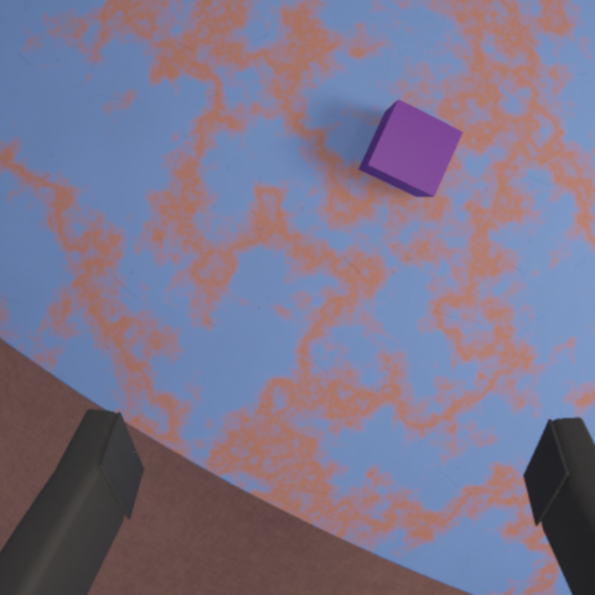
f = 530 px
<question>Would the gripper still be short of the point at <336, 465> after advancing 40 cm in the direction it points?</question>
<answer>Nope.</answer>
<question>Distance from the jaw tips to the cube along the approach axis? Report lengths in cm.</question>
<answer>23.0 cm.</answer>
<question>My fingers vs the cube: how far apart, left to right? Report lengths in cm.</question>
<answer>Right by 4.3 cm.</answer>
